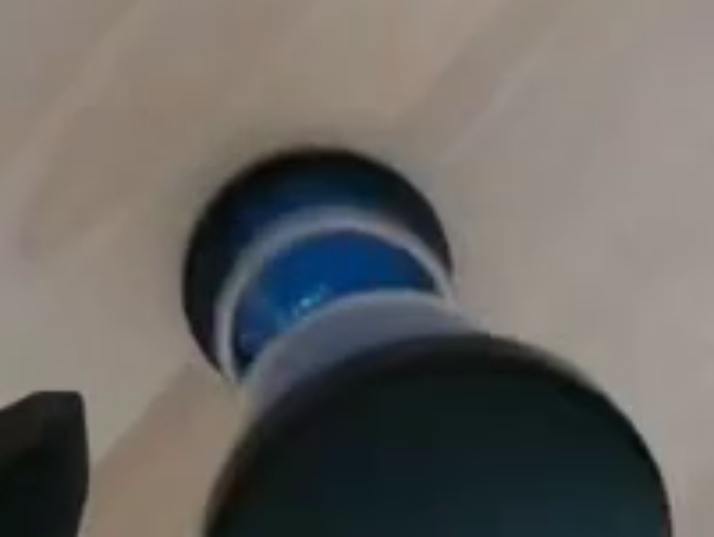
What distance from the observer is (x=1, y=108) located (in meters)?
0.185

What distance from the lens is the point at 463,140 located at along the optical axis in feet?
0.658

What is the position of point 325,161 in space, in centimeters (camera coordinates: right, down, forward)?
(-0.6, -1.8, 19.6)

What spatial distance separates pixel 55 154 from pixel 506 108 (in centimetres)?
7.7

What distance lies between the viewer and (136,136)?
0.190 meters

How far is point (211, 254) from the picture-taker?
0.191 metres

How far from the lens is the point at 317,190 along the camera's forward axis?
0.627ft

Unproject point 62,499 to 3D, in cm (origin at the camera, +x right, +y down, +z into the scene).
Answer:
(-2.6, 2.0, 10.0)

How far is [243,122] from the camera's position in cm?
19.3

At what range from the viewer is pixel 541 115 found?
202 mm

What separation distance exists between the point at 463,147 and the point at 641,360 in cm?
5.6

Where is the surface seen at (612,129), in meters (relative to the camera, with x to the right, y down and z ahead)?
(0.045, -0.025, 0.205)

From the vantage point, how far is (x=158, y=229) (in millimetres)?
195

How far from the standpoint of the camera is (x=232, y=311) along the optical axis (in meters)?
0.176
